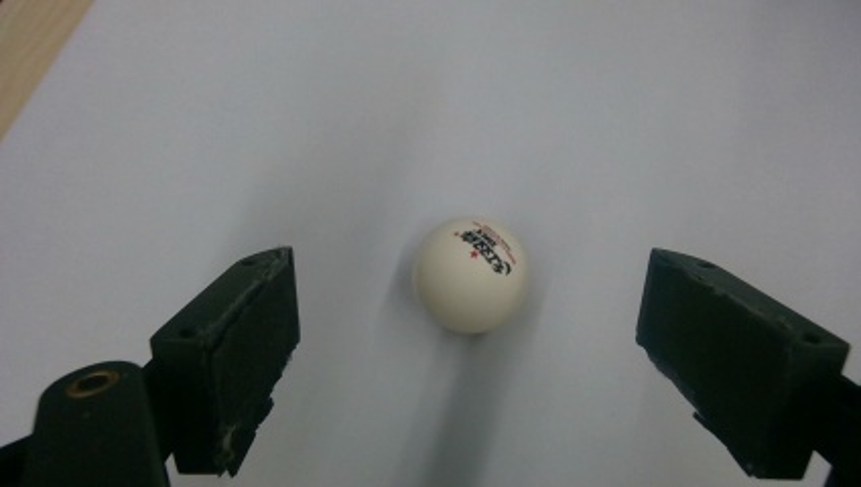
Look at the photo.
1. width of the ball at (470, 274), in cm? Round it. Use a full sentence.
Side to side, the width of the ball at (470, 274) is about 4cm.
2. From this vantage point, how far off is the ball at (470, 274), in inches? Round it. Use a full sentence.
From where the picture was taken, the ball at (470, 274) is about 6in away.
